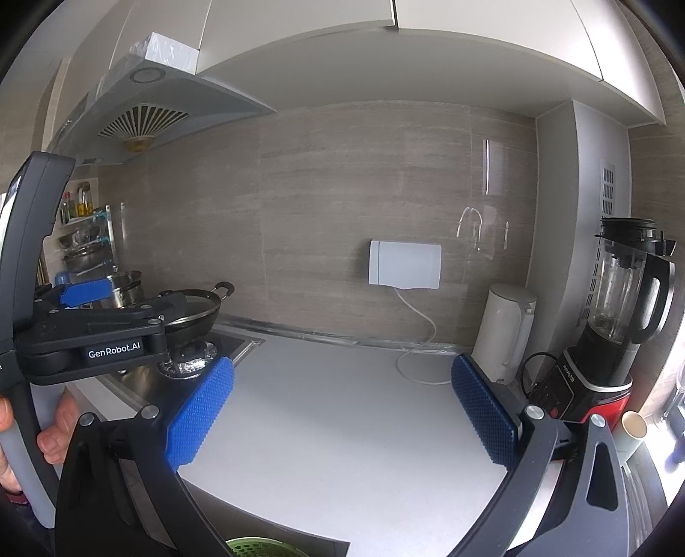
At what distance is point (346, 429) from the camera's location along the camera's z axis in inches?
19.23

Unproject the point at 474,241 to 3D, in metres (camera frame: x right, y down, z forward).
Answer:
(0.353, -0.108, 0.632)

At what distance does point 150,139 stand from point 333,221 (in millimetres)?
673

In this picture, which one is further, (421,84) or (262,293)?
(262,293)

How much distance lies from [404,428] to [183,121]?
3.588 ft

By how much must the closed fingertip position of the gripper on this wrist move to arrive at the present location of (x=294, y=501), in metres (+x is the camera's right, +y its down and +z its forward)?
(-0.078, 0.325, 0.190)

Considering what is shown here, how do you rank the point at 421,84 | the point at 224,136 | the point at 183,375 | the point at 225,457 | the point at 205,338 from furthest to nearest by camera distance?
the point at 205,338
the point at 224,136
the point at 183,375
the point at 421,84
the point at 225,457

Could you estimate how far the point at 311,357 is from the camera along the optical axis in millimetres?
738

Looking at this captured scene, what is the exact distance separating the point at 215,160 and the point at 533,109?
0.945 m

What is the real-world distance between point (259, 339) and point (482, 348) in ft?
2.192

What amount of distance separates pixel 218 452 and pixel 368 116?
85.4 centimetres

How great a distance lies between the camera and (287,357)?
733 millimetres

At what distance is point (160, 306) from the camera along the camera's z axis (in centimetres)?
13.4

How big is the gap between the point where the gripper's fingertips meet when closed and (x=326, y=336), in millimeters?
708

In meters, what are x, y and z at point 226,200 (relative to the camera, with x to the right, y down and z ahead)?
(-0.370, -0.262, 0.765)

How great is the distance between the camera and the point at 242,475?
14.00 inches

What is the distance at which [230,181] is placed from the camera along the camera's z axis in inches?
29.20

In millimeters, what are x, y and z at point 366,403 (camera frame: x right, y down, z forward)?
(57, 280, 560)

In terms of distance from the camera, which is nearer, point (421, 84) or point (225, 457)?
point (225, 457)

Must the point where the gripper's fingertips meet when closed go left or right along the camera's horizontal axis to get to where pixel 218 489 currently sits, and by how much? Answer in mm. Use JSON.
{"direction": "left", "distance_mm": 217}

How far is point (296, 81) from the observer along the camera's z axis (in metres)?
0.446

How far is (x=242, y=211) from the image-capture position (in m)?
0.763

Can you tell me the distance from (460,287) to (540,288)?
0.230 m

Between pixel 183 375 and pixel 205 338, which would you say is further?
pixel 205 338

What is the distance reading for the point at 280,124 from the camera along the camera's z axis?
65.1 centimetres

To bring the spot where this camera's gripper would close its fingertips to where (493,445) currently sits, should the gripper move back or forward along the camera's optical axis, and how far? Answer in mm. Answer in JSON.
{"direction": "back", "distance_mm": 62}

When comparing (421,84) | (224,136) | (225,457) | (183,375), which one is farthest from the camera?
(224,136)
